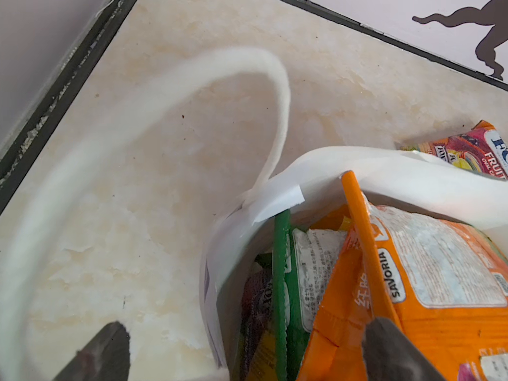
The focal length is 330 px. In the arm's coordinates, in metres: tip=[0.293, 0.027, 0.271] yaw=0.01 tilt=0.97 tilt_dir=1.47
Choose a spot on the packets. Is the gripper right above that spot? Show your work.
Packets: at (433, 307)
Going straight down, the gripper lands at: (199, 344)
Gap right in the picture ≈ 0.091 m
Gap up in the picture ≈ 0.013 m
Picture right, in the arm's axes = (cos(yaw), sin(yaw)) = (cos(0.01), sin(0.01)) = (1.000, 0.010)
Picture up, in the arm's axes = (-sin(yaw), cos(yaw)) = (-0.010, 1.000)
Move = gap right × picture right + gap up × picture up = 0.091 × (1.000, 0.010) + 0.013 × (-0.010, 1.000) = (0.091, 0.014) m
New position = tip + move = (0.293, 0.027) + (0.091, 0.014) = (0.384, 0.041) m
Length of the move = √(0.091² + 0.014²) = 0.092 m
Lined up (within 0.02 m)? 0.092 ≥ 0.02, so no
